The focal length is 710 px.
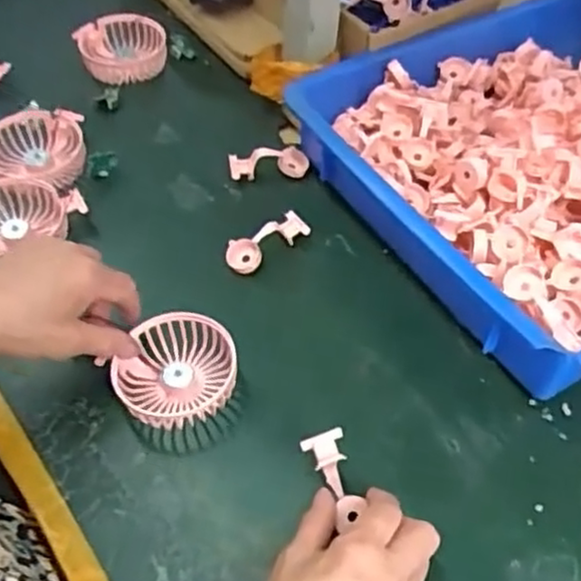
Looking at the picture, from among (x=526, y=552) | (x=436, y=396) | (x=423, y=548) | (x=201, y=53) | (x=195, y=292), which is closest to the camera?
(x=423, y=548)

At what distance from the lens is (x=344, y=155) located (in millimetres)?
600

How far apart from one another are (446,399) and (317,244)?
0.589ft

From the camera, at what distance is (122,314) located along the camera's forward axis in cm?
52.8

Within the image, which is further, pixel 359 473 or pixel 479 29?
pixel 479 29

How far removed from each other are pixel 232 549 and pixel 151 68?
20.37 inches

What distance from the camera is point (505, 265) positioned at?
0.533 m

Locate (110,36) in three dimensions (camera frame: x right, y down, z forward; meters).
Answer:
(-0.196, -0.277, 0.787)

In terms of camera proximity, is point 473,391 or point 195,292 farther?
point 195,292

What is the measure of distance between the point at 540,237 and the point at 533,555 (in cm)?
24.4

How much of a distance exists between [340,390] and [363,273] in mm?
114

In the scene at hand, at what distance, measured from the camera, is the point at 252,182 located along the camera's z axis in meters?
0.668

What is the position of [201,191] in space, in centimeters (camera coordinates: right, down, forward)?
(-8.2, -9.1, 65.4)

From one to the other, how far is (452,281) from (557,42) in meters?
0.412

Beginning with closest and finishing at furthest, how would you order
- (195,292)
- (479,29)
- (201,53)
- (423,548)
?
(423,548)
(195,292)
(479,29)
(201,53)

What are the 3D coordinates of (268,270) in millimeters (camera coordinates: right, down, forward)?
(-19, -17, 608)

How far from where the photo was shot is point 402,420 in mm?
521

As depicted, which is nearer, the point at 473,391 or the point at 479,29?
the point at 473,391

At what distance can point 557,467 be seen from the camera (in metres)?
0.497

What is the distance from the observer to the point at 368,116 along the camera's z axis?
2.155ft

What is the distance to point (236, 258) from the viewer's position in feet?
1.994

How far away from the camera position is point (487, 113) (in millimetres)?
697

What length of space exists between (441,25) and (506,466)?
440 mm
